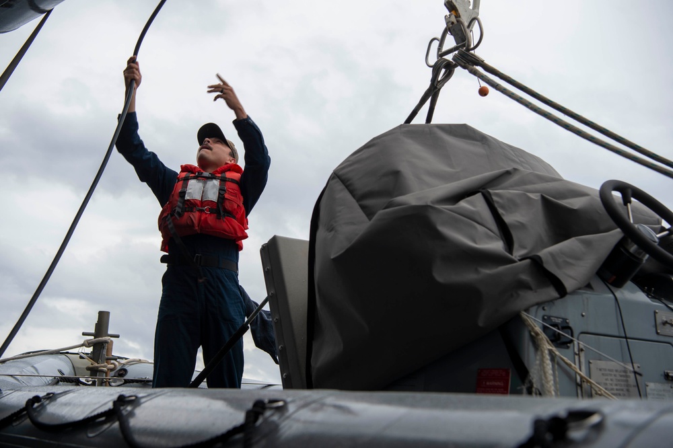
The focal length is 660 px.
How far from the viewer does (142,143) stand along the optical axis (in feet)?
9.96

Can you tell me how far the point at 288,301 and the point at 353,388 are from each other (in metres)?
0.54

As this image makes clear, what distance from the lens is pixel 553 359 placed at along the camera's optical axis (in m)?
1.33

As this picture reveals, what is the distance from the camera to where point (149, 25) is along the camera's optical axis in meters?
2.38

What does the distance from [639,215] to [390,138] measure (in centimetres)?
67

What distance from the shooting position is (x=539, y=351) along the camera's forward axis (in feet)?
4.29

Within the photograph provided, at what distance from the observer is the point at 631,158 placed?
209 centimetres

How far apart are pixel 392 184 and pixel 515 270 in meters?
0.40

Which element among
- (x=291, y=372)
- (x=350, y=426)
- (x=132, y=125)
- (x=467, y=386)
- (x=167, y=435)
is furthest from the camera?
(x=132, y=125)

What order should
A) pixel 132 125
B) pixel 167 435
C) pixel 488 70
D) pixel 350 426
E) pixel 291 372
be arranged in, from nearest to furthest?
1. pixel 350 426
2. pixel 167 435
3. pixel 291 372
4. pixel 488 70
5. pixel 132 125

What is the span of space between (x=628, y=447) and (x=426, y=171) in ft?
3.44

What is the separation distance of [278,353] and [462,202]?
0.81m

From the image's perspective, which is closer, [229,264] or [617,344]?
[617,344]

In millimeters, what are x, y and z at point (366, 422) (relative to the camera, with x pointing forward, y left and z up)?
(905, -41, -273)

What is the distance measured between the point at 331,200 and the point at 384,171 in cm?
17

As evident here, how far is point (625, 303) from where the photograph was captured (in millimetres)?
1472

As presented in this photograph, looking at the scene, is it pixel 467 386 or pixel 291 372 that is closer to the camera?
pixel 467 386

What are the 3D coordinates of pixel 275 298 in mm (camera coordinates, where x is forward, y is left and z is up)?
(2037, 188, -230)

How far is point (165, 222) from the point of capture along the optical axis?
2.77m

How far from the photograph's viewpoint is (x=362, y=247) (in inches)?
56.4

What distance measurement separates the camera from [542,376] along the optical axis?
1273 millimetres

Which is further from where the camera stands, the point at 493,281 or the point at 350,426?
the point at 493,281

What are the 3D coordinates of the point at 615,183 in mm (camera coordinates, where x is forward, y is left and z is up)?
(1479, -626, 91)
